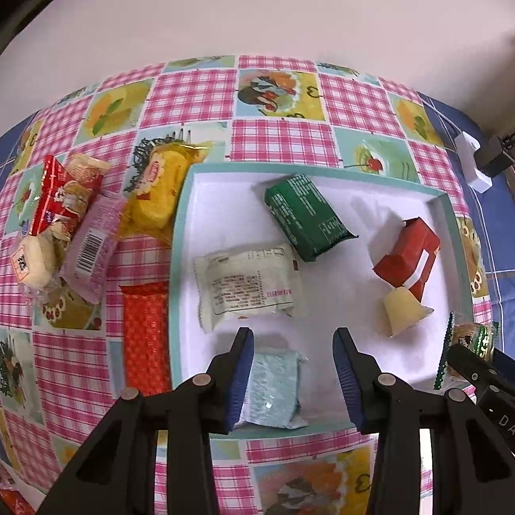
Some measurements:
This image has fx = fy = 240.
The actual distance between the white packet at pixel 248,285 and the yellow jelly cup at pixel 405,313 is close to 13.6 centimeters.
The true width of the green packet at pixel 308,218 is 4.8 centimeters.
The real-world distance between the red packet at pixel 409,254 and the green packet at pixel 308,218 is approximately 10.3 centimeters.
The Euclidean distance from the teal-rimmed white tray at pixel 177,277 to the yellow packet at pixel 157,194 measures 7.1 centimeters.
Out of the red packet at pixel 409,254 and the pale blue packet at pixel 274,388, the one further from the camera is the red packet.
